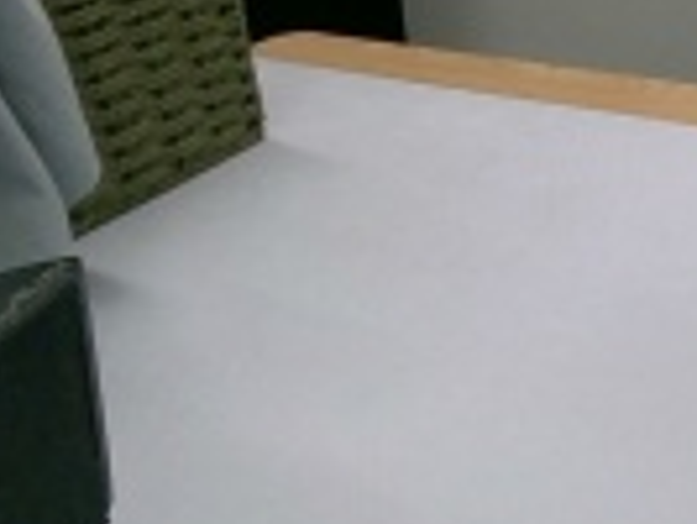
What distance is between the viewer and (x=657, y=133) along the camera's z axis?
1.668 ft

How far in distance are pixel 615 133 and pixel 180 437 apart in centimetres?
25.5

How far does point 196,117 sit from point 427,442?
10.26 inches

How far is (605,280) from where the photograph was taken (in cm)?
40.6

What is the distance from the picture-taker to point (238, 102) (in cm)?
56.8

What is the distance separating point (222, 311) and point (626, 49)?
1.404m

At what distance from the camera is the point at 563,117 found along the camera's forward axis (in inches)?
21.40

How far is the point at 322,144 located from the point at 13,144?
0.192 meters

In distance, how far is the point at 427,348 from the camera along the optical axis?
1.276 feet

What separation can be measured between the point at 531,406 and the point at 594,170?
0.171 meters

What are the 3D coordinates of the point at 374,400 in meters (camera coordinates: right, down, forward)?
(0.010, 0.044, 0.366)

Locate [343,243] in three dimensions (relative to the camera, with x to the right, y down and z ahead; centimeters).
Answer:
(0.0, -0.8, 47.0)

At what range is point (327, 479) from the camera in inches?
13.28

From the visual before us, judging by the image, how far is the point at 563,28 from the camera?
1.768 m

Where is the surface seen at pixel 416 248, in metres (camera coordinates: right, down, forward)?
(0.028, -0.005, 0.452)

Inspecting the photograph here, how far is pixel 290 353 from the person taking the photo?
1.316ft

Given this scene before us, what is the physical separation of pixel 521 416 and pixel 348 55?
0.437m

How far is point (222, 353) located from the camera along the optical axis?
0.410 metres
